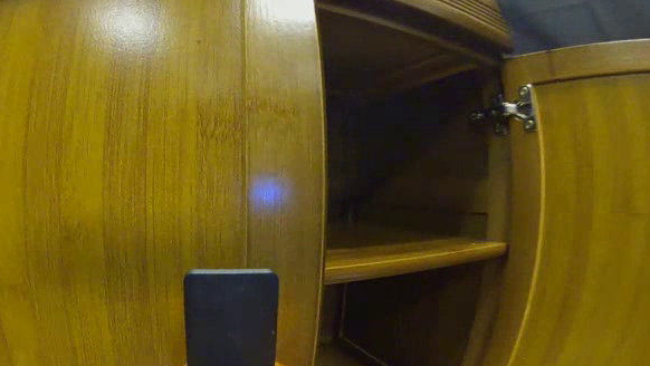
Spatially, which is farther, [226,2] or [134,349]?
[226,2]

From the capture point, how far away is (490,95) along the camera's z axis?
36.9 cm

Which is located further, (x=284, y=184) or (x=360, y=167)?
(x=360, y=167)

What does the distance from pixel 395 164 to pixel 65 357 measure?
49.0 cm

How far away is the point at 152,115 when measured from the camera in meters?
0.145

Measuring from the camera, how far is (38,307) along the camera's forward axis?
0.393 ft

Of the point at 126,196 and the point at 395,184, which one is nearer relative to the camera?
the point at 126,196

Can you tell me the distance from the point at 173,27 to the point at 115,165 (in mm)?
83

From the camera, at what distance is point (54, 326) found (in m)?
0.122

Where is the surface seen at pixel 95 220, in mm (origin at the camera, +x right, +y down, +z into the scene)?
(-102, 18, 135)

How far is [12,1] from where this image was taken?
11.2 centimetres

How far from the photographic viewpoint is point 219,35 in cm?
15.7

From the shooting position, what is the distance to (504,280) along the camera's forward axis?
354mm

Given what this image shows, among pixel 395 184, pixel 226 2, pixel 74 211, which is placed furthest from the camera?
pixel 395 184

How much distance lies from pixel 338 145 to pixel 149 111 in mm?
488

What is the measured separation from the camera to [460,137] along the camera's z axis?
418mm

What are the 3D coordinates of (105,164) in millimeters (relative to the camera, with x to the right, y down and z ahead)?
(-97, -11, 137)

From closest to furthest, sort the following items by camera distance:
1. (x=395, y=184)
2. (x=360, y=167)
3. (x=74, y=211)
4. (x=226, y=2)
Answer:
1. (x=74, y=211)
2. (x=226, y=2)
3. (x=395, y=184)
4. (x=360, y=167)

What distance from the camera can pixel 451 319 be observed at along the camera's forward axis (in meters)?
0.422

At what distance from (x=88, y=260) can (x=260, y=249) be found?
0.267 ft

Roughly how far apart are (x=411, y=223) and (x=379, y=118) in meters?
0.194

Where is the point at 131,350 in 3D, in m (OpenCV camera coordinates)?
(-0.089, 0.094, 0.136)

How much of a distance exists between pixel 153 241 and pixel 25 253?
6.6 cm
